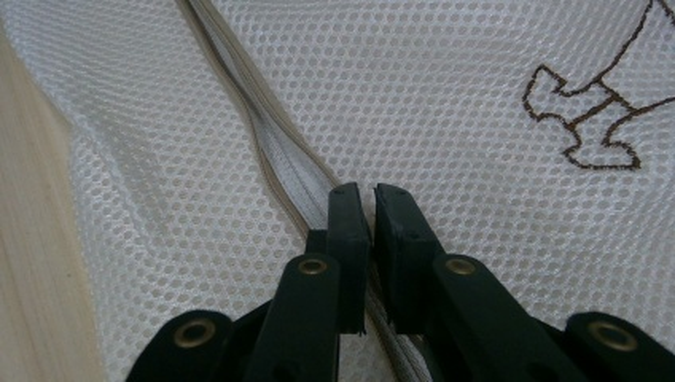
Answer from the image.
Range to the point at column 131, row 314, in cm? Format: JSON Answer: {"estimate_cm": 10.4}
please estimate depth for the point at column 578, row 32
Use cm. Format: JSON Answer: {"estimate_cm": 12.0}
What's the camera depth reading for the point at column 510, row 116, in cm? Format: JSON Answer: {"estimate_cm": 11.9}
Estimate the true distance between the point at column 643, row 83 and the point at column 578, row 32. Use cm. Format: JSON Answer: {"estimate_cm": 2.8}
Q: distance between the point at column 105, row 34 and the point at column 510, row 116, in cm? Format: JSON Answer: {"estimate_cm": 15.8}
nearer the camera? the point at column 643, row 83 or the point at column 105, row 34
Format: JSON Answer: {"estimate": "point at column 643, row 83"}
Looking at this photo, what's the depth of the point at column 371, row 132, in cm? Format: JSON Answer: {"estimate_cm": 11.8}
